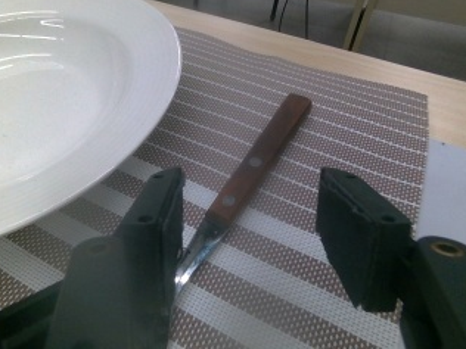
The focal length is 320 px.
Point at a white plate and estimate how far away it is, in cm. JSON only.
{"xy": [46, 72], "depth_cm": 21.0}
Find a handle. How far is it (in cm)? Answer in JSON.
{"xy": [242, 183], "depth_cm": 15.3}
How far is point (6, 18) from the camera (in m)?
0.220
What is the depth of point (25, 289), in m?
0.131
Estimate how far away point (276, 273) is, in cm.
13.5
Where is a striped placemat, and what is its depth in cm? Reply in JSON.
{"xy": [263, 299], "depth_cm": 12.9}
